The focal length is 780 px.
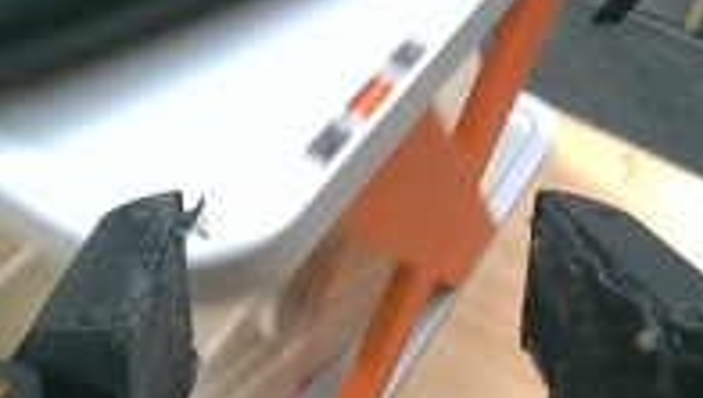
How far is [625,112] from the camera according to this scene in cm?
137.4

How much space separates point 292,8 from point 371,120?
0.035 meters

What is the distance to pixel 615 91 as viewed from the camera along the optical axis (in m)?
1.410

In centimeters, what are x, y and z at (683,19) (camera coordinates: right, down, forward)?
(64.0, -34.8, 156.4)

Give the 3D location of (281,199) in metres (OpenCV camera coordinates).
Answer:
(-0.011, 0.000, 0.119)

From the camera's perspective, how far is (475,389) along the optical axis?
289mm

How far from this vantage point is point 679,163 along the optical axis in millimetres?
1301

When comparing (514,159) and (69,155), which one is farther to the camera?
(514,159)

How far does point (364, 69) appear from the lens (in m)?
0.141

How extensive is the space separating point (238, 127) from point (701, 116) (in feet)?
4.584

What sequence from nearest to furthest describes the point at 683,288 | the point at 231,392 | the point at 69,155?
the point at 683,288, the point at 69,155, the point at 231,392

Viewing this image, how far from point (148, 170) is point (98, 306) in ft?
0.181

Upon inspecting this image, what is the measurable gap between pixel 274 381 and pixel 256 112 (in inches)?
5.27

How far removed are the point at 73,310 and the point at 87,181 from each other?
2.00 inches

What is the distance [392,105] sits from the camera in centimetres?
13.3

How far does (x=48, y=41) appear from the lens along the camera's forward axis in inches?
4.72

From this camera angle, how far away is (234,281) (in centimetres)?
9.5

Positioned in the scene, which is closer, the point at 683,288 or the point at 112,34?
the point at 683,288

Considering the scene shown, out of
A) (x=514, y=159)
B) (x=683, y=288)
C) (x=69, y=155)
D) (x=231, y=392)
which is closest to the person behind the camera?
(x=683, y=288)

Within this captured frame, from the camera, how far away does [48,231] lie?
0.354ft

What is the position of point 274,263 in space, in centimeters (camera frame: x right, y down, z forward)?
(-1.1, 0.9, 10.9)

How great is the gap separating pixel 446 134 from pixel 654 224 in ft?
0.659

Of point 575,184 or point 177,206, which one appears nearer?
point 177,206
